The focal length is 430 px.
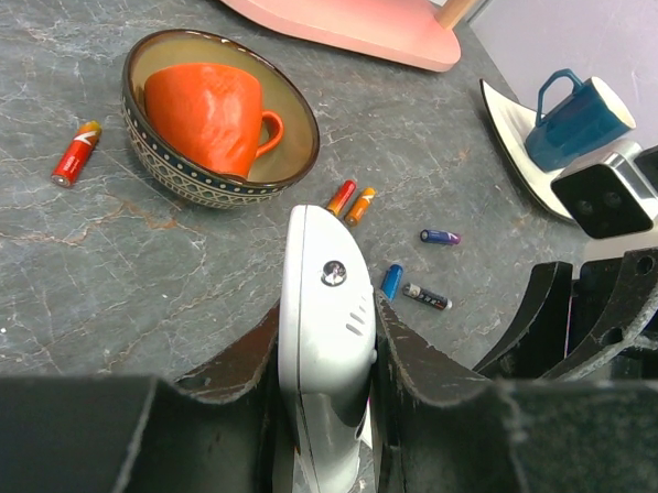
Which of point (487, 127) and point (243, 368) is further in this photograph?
point (487, 127)

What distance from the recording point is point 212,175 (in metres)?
0.212

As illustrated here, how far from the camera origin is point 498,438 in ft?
0.114

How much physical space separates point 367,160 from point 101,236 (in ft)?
0.768

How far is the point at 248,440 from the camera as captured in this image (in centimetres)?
6.1

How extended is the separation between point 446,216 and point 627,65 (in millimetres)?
444

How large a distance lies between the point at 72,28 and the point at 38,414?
1.085ft

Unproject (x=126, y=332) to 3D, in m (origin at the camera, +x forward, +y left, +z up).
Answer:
(0.212, 0.098, -0.042)

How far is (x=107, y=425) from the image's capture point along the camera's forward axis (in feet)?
0.107

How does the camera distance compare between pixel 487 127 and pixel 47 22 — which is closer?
pixel 47 22

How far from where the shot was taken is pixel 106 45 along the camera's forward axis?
29.3 cm

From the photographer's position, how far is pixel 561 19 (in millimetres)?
673

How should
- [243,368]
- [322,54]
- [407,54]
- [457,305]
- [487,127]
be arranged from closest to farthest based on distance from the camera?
[243,368] → [457,305] → [322,54] → [407,54] → [487,127]

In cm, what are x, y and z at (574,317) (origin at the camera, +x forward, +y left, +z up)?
(21.1, -12.3, -3.6)

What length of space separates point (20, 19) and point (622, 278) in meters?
0.358

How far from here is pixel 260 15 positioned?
375 mm

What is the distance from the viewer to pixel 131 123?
21.2 centimetres

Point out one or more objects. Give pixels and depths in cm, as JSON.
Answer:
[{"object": "white remote control", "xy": [326, 311], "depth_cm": 8.3}, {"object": "orange cup", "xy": [208, 113], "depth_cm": 22.5}, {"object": "patterned bowl", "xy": [164, 163], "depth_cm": 21.3}]
